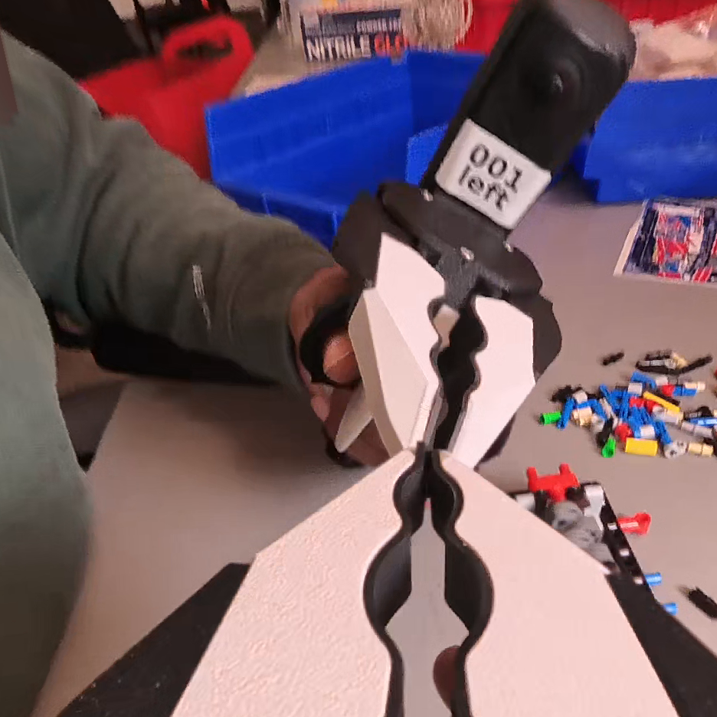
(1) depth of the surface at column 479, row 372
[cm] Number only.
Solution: 18.6
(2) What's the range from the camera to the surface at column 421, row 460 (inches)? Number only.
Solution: 4.9
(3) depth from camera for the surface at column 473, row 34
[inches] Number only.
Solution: 32.1
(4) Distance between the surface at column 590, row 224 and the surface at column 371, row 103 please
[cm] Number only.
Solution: 27.4
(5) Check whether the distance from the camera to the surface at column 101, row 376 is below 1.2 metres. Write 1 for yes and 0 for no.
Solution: 1
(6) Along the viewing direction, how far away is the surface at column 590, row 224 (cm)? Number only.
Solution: 59.1
